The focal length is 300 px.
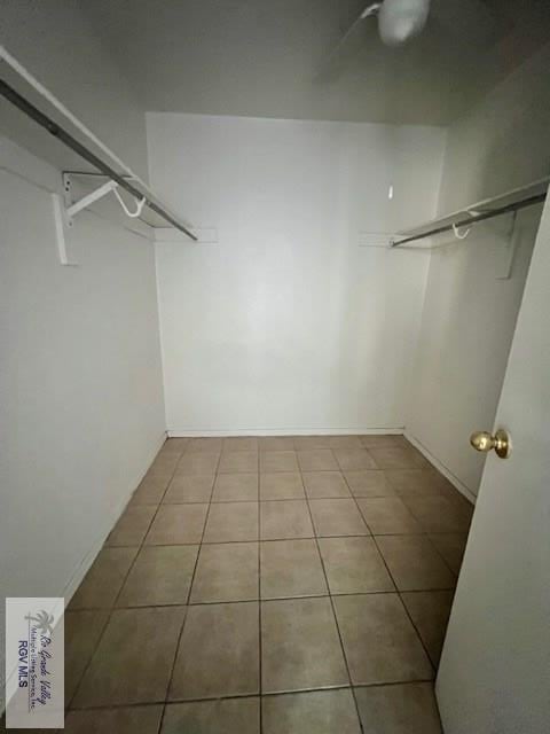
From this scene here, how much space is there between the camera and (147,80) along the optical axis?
5.50 feet

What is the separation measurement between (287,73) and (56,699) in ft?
9.30

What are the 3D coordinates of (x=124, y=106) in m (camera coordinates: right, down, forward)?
(-0.85, -1.47, 1.67)

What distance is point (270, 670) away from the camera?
103cm

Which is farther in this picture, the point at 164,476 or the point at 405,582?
the point at 164,476

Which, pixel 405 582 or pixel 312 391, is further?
pixel 312 391

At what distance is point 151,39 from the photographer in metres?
1.39

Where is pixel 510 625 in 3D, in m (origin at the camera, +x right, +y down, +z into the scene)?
(0.49, 0.54, 0.62)

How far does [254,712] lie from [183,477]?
1313mm

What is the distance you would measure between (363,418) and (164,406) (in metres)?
1.74

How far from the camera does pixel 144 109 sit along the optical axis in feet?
6.38

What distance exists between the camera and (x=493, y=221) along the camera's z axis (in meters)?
1.69

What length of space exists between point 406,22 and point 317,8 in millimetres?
424

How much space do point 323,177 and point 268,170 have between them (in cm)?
40

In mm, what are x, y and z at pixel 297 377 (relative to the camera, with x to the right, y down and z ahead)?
(190, 93, 2520)

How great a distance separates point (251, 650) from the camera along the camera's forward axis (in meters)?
1.08

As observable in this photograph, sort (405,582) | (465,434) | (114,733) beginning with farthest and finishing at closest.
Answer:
1. (465,434)
2. (405,582)
3. (114,733)

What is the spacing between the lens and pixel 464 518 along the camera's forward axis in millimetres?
1739

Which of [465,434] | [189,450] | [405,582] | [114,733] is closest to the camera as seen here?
[114,733]

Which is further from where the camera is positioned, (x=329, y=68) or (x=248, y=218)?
(x=248, y=218)

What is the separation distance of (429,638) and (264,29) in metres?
2.64

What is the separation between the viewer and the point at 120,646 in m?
1.09

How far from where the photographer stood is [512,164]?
158 centimetres
